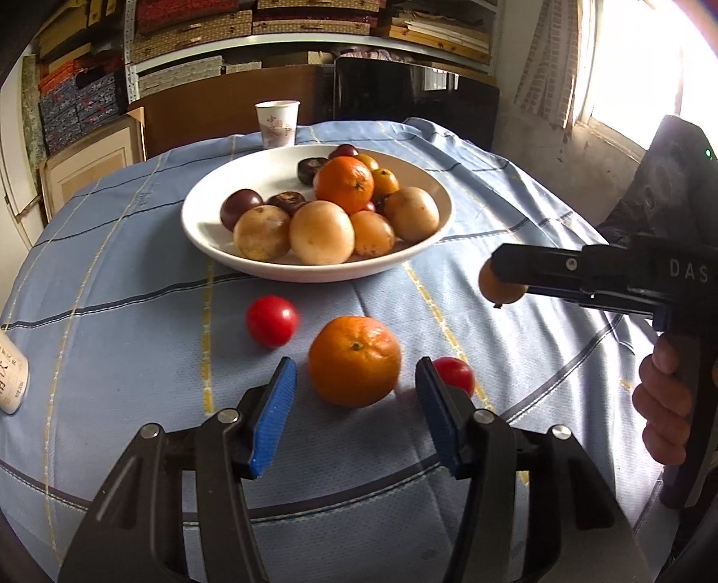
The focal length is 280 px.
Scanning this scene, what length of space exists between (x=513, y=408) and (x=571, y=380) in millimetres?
66

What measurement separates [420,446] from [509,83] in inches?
71.85

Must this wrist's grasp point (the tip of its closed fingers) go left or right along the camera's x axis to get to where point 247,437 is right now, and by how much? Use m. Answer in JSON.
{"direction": "left", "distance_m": 0.032}

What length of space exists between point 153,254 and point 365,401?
0.237 meters

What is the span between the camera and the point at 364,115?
1.067m

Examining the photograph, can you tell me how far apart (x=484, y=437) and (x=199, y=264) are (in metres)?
0.231

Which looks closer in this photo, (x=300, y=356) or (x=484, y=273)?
(x=484, y=273)

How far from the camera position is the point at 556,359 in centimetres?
16.9

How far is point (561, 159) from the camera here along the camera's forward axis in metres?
1.031

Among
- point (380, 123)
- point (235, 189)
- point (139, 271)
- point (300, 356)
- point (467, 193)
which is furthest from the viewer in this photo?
point (380, 123)

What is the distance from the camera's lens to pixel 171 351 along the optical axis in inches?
5.98

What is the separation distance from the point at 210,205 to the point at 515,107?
1695 mm

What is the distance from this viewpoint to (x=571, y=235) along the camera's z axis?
0.973ft

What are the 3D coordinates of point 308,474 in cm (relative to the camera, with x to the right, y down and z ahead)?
(-2.3, 8.9, 11.5)

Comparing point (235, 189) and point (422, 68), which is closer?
point (235, 189)

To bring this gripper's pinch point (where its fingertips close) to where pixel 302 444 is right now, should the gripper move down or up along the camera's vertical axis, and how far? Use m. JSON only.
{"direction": "down", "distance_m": 0.042}

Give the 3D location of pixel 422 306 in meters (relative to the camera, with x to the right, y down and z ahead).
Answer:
(0.049, 0.008, 0.197)

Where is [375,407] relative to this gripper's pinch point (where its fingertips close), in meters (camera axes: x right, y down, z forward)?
(0.012, 0.027, 0.012)

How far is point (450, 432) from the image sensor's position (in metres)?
0.070

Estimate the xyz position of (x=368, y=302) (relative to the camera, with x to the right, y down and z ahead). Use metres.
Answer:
(0.009, 0.005, 0.194)

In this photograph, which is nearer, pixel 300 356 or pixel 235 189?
pixel 300 356

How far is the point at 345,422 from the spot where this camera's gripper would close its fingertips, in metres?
0.034

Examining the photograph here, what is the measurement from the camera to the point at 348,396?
12.2cm

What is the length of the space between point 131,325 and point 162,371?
0.185 feet

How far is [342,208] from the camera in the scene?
199mm

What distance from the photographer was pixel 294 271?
160mm

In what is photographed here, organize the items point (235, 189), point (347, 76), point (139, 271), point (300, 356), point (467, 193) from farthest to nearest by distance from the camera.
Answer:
point (347, 76), point (467, 193), point (235, 189), point (139, 271), point (300, 356)
